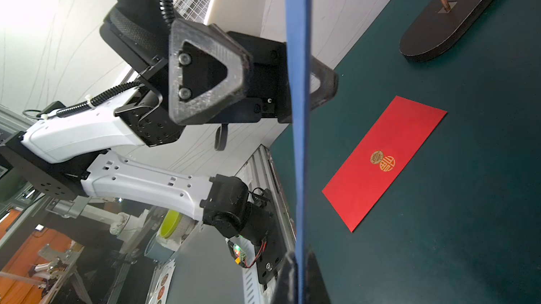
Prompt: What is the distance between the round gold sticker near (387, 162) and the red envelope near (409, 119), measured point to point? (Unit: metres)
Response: 0.071 m

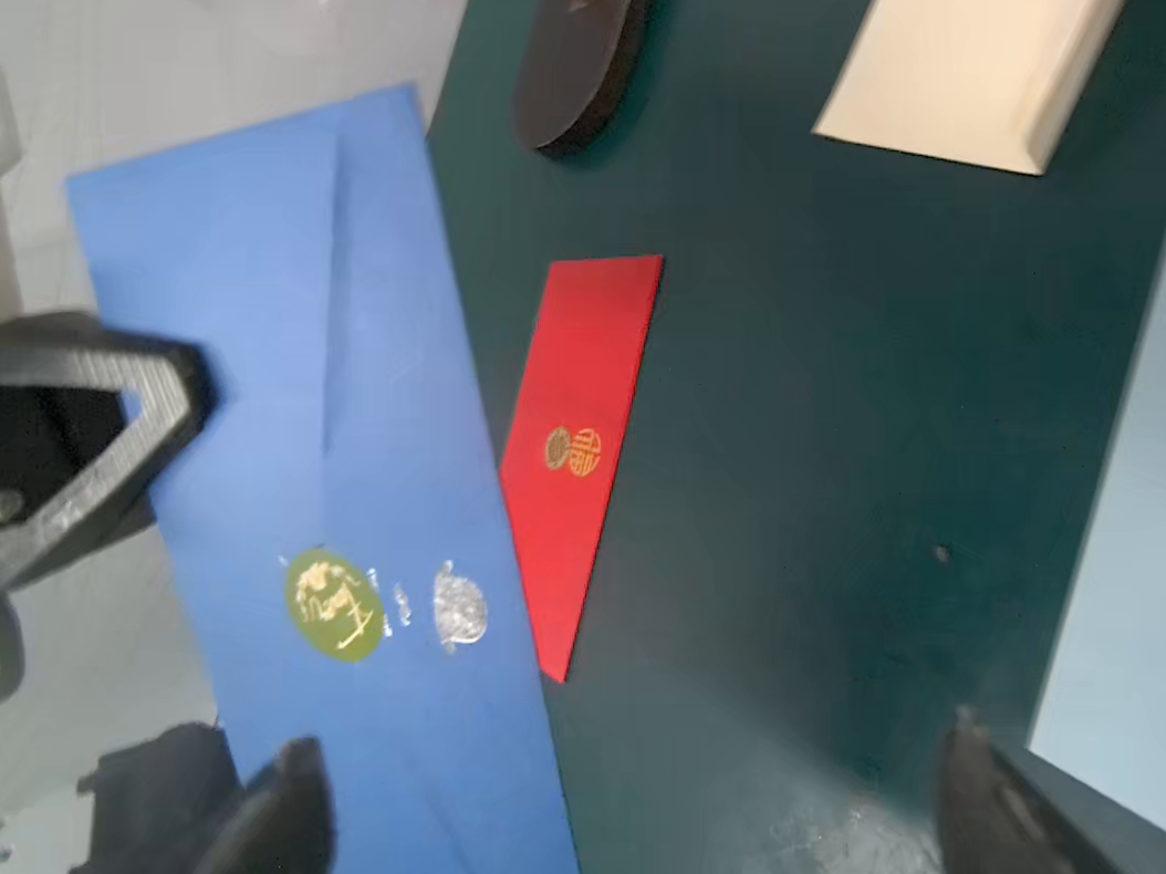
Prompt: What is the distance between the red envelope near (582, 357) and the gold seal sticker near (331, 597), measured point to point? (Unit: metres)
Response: 0.277 m

